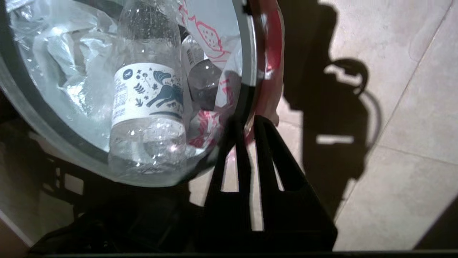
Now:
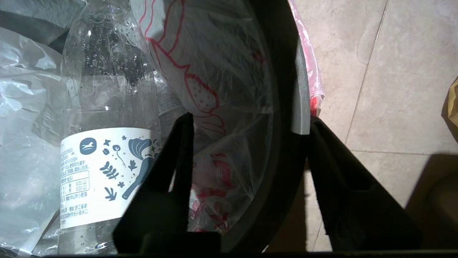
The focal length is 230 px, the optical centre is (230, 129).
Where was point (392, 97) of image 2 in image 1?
[442, 100]
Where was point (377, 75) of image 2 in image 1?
[428, 74]
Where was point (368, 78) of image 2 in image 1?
[417, 76]
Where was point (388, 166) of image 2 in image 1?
[424, 172]
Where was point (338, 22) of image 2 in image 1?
[393, 15]
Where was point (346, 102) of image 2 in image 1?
[388, 97]
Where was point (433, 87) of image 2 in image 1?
out of view
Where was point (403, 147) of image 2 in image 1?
[446, 156]
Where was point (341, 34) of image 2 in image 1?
[395, 28]
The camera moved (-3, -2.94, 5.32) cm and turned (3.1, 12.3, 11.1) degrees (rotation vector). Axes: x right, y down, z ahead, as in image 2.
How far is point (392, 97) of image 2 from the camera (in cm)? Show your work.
In image 1: (442, 100)
Lens distortion: small
Corrected for the turn = (442, 100) rotated by (-3.1, -12.3, -11.1) degrees = (357, 86)
Parallax in x = 357 - 392 = -35 px
Pixels from centre = 357 - 230 = 127 px
Depth = (focal length × move right - pixels from centre × move ahead) / parallax = (230 × (-3) - 127 × 5.32) / (-35) = (-690 - 675.64) / (-35) = -1365.64 / (-35) = 39.0 cm
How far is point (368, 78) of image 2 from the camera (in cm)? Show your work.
In image 1: (417, 76)
Lens distortion: small
Corrected for the turn = (417, 76) rotated by (-3.1, -12.3, -11.1) degrees = (335, 69)
Parallax in x = 335 - 368 = -33 px
Pixels from centre = 335 - 230 = 105 px
Depth = (focal length × move right - pixels from centre × move ahead) / parallax = (230 × (-3) - 105 × 5.32) / (-33) = (-690 - 558.6) / (-33) = -1248.6 / (-33) = 37.8 cm
